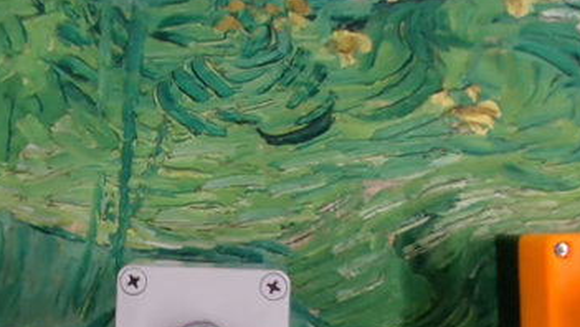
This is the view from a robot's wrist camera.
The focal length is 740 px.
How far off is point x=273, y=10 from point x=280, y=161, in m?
0.081 m

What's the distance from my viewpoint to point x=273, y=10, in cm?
41.0 cm

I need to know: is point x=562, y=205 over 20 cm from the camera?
yep

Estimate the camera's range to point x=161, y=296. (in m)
0.311 m

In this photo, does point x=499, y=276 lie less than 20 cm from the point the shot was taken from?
nope

